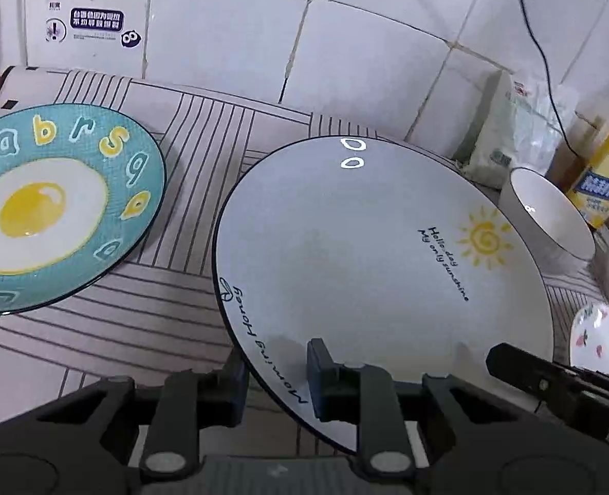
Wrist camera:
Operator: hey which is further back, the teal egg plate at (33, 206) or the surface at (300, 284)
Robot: The teal egg plate at (33, 206).
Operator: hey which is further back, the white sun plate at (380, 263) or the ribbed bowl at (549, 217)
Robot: The ribbed bowl.
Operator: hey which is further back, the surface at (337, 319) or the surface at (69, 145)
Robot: The surface at (69, 145).
